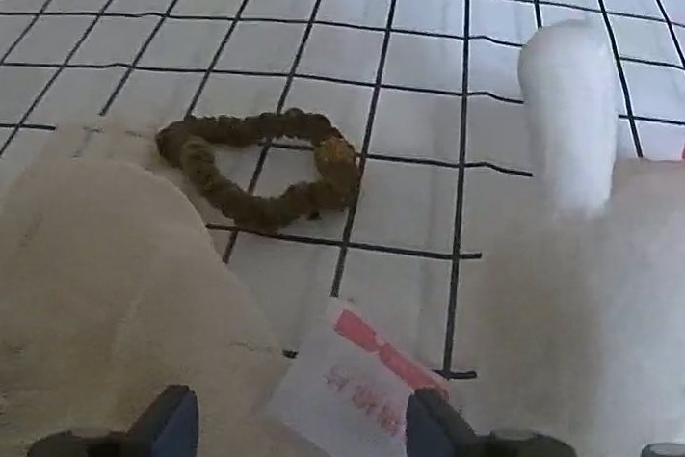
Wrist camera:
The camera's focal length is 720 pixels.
Once the photo is flipped top to bottom, which side of the frame holds the cream gauze cloth at pixel (103, 290), right or left?
A: left
B: right

A

After exchanging the two side halves of this picture, would the right half contain the brown scrunchie?
A: yes
B: no

A

Which side of the frame should the arm head for if it wants to avoid the brown scrunchie: right or left?
A: left
B: right

B

